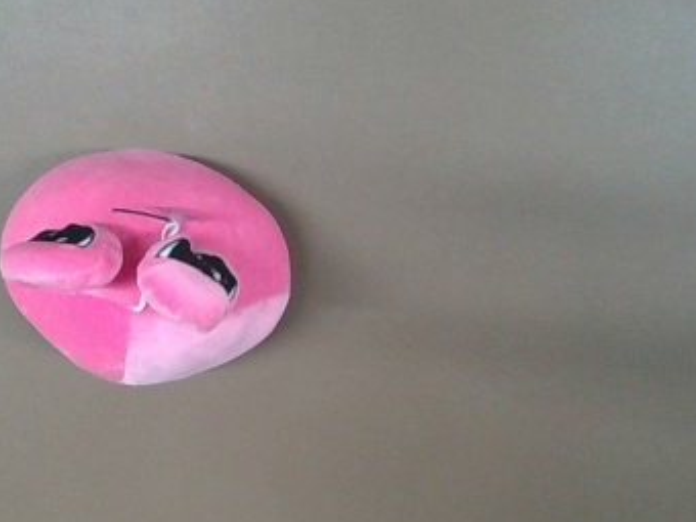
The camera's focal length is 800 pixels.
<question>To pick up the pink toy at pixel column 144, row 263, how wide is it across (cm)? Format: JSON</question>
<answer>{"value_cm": 16.5}</answer>
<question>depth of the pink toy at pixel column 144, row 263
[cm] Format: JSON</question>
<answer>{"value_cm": 40.7}</answer>
